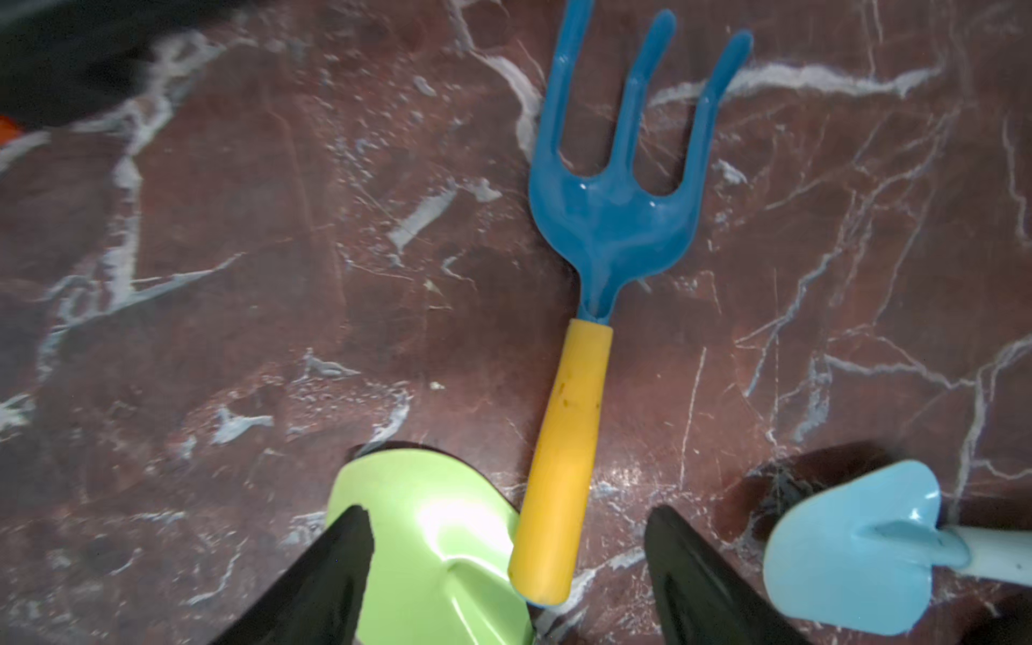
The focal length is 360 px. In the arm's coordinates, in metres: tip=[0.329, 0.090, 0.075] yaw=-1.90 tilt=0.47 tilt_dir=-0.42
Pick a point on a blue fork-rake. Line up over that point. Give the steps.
Blue fork-rake: at (621, 231)
Spot straight below the gripper: (502, 441)
Error right in the image: about 0.047 m
Error up in the image: about 0.083 m
Image right, in the arm's axes = (cos(yaw), sin(yaw)) = (cos(-1.90), sin(-1.90)) = (-0.323, -0.946)
Image up, in the arm's axes = (-sin(yaw), cos(yaw)) = (0.946, -0.323)
Move = error right * image right + error up * image up = 0.047 * (-0.323, -0.946) + 0.083 * (0.946, -0.323) = (0.063, -0.071) m
Target = tip + move = (0.329, 0.090) + (0.063, -0.071) = (0.392, 0.019) m
Distance to move = sqrt(0.063^2 + (-0.071)^2) = 0.095 m
Already lined up (within 0.02 m)? 0.095 >= 0.02, so no
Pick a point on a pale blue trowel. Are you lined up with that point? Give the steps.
Pale blue trowel: at (858, 545)
Spot straight below the gripper: (502, 441)
Error right in the image: about 0.165 m
Error up in the image: about -0.046 m
Image right, in the arm's axes = (cos(yaw), sin(yaw)) = (cos(-1.90), sin(-1.90)) = (-0.323, -0.946)
Image up, in the arm's axes = (-sin(yaw), cos(yaw)) = (0.946, -0.323)
Move = error right * image right + error up * image up = 0.165 * (-0.323, -0.946) + (-0.046) * (0.946, -0.323) = (-0.097, -0.141) m
Target = tip + move = (0.329, 0.090) + (-0.097, -0.141) = (0.232, -0.051) m
Distance to move = sqrt((-0.097)^2 + (-0.141)^2) = 0.171 m
Lined up (within 0.02 m)? 0.171 >= 0.02, so no
